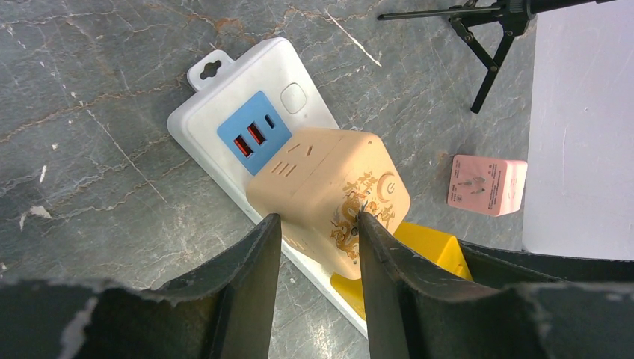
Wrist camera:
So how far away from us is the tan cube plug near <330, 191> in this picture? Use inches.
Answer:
5.3
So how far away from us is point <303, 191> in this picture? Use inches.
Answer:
5.5
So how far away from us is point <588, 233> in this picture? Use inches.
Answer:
20.7
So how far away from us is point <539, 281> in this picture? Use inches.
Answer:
6.8
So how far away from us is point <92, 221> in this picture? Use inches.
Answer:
6.2
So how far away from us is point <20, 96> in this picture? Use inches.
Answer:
5.3
